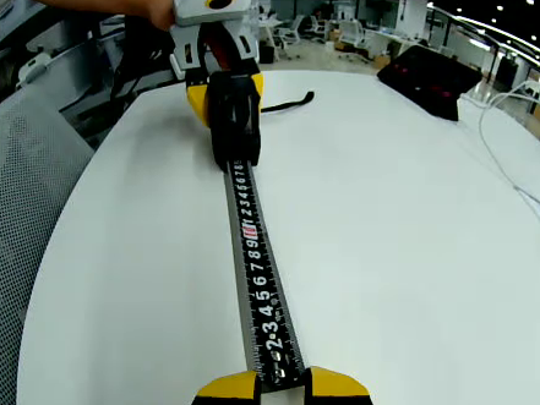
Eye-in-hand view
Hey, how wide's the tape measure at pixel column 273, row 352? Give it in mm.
about 26mm
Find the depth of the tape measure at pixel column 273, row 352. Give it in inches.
about 4.8in
